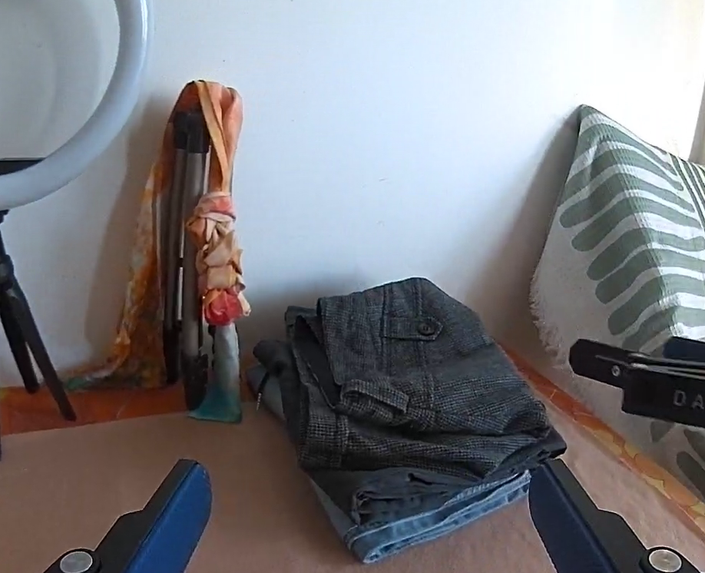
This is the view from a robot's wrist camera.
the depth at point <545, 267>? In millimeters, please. 685 mm
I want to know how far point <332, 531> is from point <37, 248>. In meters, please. 0.389 m
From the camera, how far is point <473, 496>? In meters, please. 0.377 m
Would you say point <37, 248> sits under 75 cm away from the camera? Yes
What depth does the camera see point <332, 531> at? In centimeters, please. 34.6 cm
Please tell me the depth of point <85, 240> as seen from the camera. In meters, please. 0.423 m
